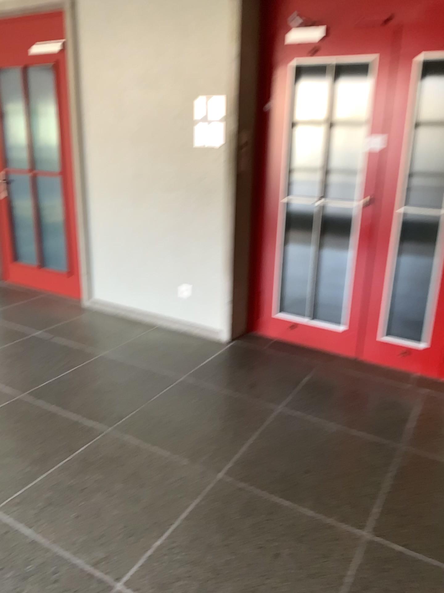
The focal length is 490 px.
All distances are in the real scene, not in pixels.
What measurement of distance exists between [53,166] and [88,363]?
200 centimetres

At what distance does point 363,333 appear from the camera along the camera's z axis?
3447 mm

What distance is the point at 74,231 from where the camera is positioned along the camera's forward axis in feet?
14.3

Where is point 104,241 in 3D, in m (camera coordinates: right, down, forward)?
(-1.00, -0.45, 4.17)

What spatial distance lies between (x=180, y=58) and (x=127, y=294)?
6.15 feet

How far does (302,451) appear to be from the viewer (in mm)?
2434

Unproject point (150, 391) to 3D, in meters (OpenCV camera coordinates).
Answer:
(-0.43, 0.58, 2.95)

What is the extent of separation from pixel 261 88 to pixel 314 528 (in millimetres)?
2688

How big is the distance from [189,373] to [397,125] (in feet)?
6.56

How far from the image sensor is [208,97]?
332 cm

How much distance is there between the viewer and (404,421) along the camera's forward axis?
8.90ft

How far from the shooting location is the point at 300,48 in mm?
3170

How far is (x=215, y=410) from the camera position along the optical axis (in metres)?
2.78

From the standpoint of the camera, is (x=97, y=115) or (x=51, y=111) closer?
(x=97, y=115)

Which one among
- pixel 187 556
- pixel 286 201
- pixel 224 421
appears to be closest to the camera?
pixel 187 556

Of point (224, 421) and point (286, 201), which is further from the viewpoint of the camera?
point (286, 201)

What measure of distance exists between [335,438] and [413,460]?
0.39 meters

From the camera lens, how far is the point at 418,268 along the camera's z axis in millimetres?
3139

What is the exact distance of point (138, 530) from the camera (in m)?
1.92

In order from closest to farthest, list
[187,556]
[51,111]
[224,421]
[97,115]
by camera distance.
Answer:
[187,556], [224,421], [97,115], [51,111]

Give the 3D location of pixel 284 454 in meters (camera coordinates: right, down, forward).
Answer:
(0.30, 0.78, 2.41)

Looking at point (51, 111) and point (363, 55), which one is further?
point (51, 111)

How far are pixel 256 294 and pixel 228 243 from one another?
1.59 feet
